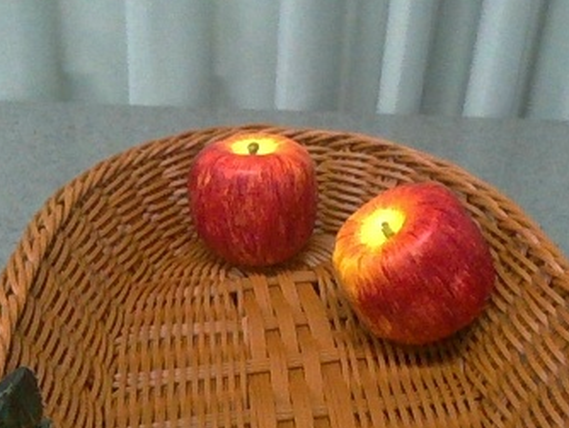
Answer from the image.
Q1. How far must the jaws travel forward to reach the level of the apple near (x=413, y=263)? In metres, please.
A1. about 0.160 metres

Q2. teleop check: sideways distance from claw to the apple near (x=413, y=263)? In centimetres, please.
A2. 5.8 centimetres right

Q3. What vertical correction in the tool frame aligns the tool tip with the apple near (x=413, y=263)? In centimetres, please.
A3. 8.3 centimetres down

